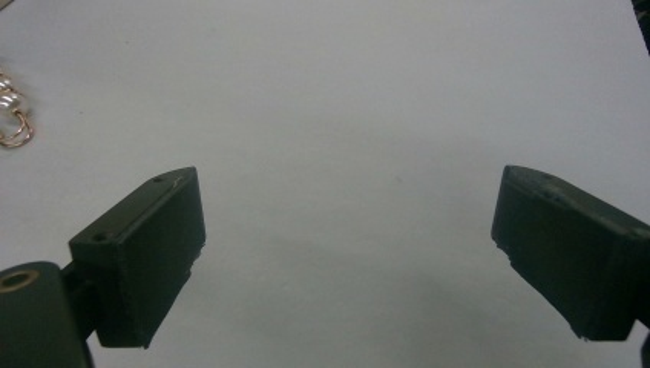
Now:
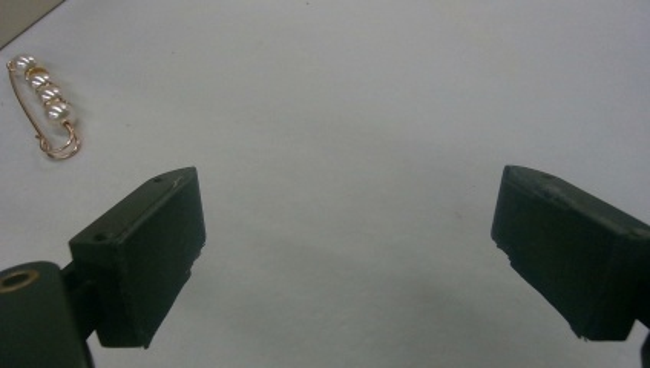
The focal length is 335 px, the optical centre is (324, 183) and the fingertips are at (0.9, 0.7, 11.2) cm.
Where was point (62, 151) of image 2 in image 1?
[13, 138]
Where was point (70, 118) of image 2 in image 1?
[21, 108]
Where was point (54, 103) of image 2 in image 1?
[4, 93]
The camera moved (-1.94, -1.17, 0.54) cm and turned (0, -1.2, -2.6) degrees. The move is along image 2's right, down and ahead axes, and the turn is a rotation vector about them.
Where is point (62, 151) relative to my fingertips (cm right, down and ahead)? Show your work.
Match in image 1: (13, 138)
Lens distortion: small
Corrected for the turn = (13, 138) rotated by (0, 1.2, 2.6) degrees = (28, 125)
Shift in x = 28 - 62 = -34 px
Pixels from centre = 28 - 324 = -296 px
Depth = (focal length * move right - pixels from centre * move ahead) / shift = (335 * (-1.94) - (-296) * 0.54) / (-34) = (-649.9 - (-159.84)) / (-34) = -490.06 / (-34) = 14.4 cm
Right of the camera = (x - centre x) * depth / focal length = (62 - 324) * 14.4 / 335 = -11.3 cm
Down from the camera = (y - centre y) * depth / focal length = (151 - 183) * 14.4 / 335 = -1.4 cm
From the fingertips = (right, down, depth) - fingertips = (-11.3, -1.4, 14.4) - (0.9, 0.7, 11.2) = (-12.2, -2.1, 3.2) cm
Would the fingertips close on that exact spot? no
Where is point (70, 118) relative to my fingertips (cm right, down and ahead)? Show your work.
Match in image 1: (21, 108)
Lens distortion: small
Corrected for the turn = (21, 108) rotated by (0, 1.2, 2.6) degrees = (37, 96)
Shift in x = 37 - 70 = -33 px
Pixels from centre = 37 - 324 = -287 px
Depth = (focal length * move right - pixels from centre * move ahead) / shift = (335 * (-1.94) - (-287) * 0.54) / (-33) = (-649.9 - (-154.98)) / (-33) = -494.92 / (-33) = 15.0 cm
Right of the camera ≈ -11.5 cm
Down from the camera ≈ -3.0 cm
From the fingertips = (right, down, depth) - fingertips = (-11.5, -3.0, 15.0) - (0.9, 0.7, 11.2) = (-12.4, -3.7, 3.8) cm
Would the fingertips close on that exact spot? no
